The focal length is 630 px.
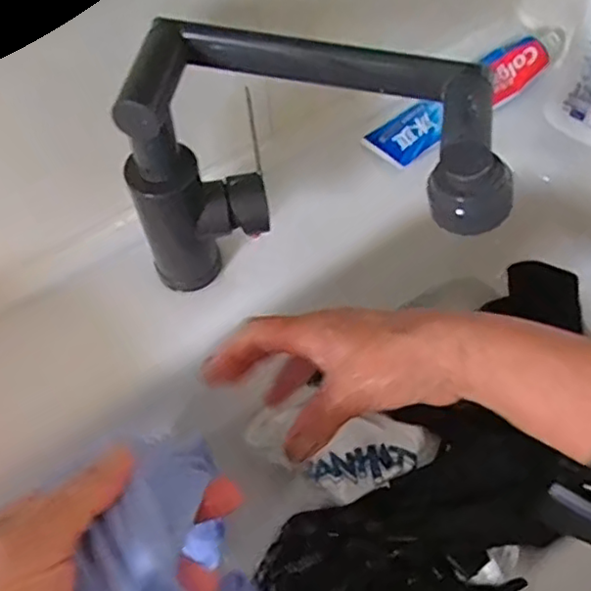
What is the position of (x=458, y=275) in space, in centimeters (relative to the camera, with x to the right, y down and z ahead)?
(15.3, -1.9, 59.5)

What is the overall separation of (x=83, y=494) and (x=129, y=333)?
279 mm

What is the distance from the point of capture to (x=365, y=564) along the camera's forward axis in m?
0.457

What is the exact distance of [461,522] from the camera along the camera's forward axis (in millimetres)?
472

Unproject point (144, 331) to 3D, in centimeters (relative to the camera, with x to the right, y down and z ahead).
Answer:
(-12.5, 3.0, 52.6)

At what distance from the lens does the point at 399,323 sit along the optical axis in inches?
13.11

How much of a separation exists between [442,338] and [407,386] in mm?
32

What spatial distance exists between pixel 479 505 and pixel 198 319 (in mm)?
261

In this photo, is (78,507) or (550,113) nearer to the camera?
(78,507)

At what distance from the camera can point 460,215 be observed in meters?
0.371

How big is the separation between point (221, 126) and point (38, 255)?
0.577 ft

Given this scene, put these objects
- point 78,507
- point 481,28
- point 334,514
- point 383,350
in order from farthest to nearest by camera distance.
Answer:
point 481,28 → point 334,514 → point 383,350 → point 78,507

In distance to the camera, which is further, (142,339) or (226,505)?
(142,339)

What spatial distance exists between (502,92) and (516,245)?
0.466ft

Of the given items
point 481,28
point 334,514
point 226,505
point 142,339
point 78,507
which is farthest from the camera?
point 481,28

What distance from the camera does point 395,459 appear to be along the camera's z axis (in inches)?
18.92

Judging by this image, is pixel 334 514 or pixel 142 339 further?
pixel 142 339

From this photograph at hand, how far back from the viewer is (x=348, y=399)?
0.331 metres

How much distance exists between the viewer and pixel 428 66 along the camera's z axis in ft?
1.203

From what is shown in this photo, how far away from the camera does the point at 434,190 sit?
36.9 cm

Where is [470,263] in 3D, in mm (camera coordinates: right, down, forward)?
(162, -29, 587)

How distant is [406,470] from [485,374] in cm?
18.6

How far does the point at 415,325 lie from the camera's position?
1.072ft
